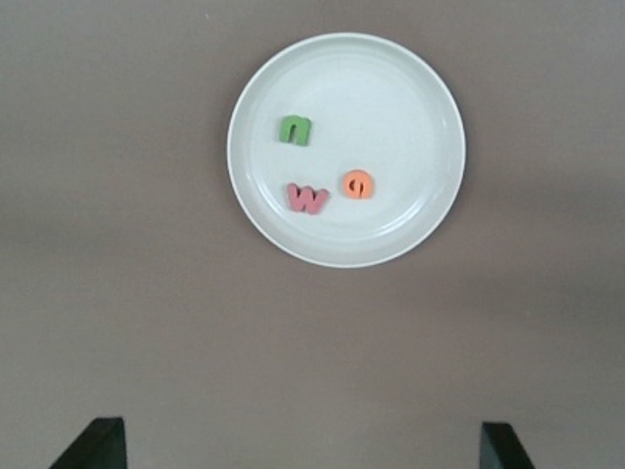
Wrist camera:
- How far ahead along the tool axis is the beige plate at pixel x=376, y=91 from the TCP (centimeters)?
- approximately 35.8 cm
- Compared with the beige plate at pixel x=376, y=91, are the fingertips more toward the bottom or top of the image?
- bottom
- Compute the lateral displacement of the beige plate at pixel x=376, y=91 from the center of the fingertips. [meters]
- right: 0.038 m
